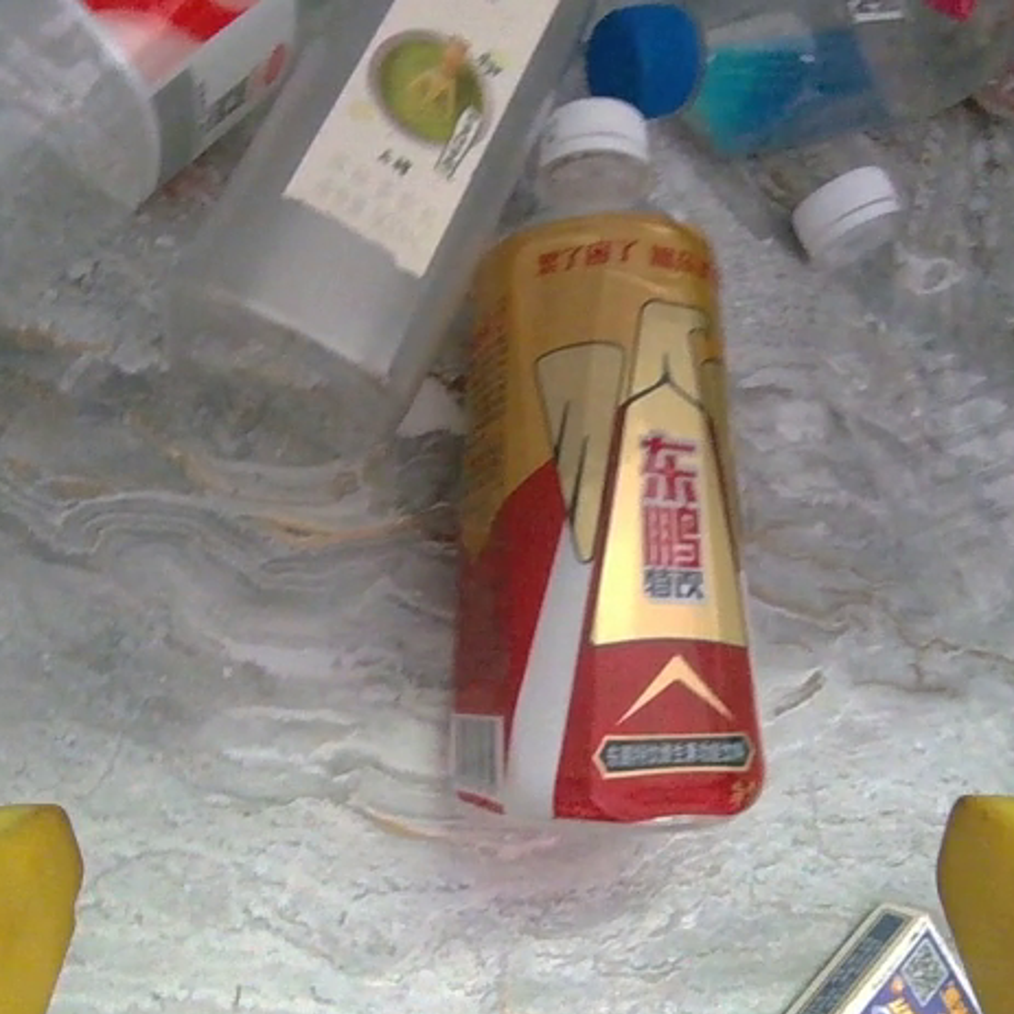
If I flick the blue-capped bottle seen at 796,71 sideways toward whichever left-or-right border of the image is farthest, does it go left or right? Return JSON.

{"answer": "left"}

To make the blue-capped bottle seen at 796,71 bump the red-and-gold labelled bottle seen at 605,680 by a sideways shove, should the shove go rightward or leftward, as the camera sees it? Return JSON.

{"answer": "leftward"}

After turning the picture upside down, would the blue-capped bottle seen at 796,71 end up nearer the bottom edge than the red-and-gold labelled bottle seen at 605,680? Return JSON.

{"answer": "yes"}

If the robot must leave behind whichever item appears nearer the bottom of the photo, which of the blue-capped bottle seen at 796,71 or the red-and-gold labelled bottle seen at 605,680 does it take? Return JSON.

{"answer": "the blue-capped bottle"}

